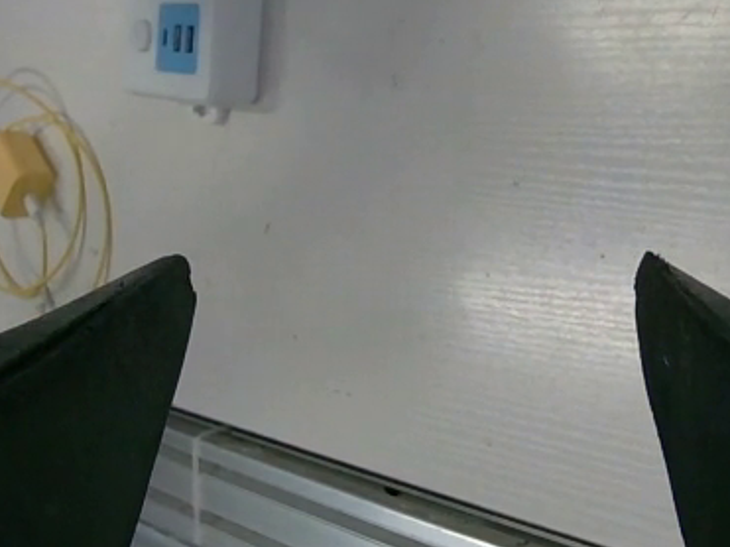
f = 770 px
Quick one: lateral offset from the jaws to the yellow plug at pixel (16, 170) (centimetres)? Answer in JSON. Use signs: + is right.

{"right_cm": -26.9}

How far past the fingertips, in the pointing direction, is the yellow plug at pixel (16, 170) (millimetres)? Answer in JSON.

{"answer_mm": 241}

